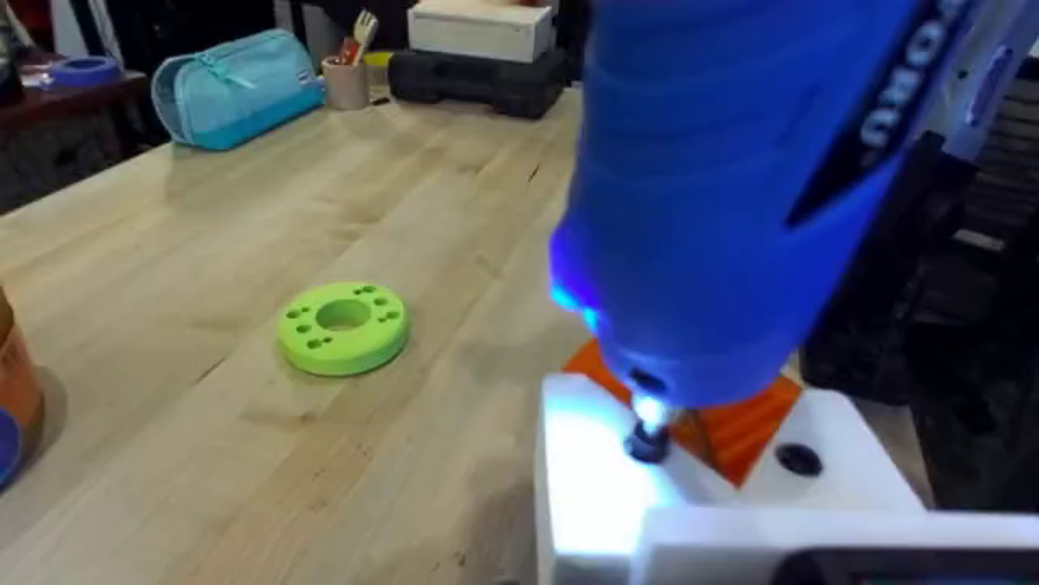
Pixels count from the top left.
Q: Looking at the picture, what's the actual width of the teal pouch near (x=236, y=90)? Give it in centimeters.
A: 11.3
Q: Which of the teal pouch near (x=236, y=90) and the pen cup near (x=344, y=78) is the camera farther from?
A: pen cup
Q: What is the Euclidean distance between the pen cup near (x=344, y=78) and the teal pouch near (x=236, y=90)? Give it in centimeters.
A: 15.7
